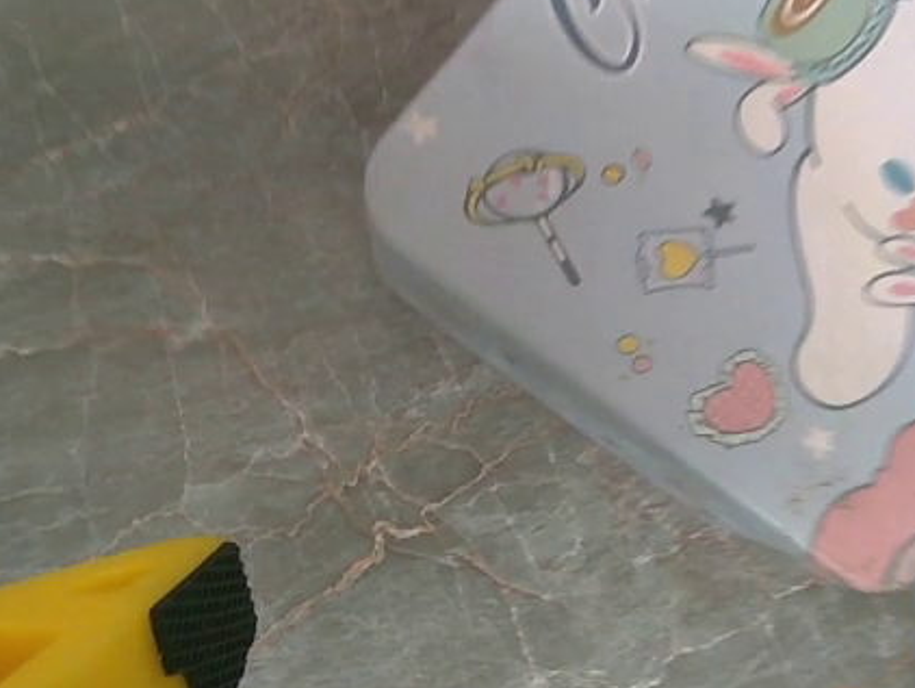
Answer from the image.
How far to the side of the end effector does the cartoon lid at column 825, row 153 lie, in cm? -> right by 4.7 cm
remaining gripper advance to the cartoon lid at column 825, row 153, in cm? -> ~9.0 cm
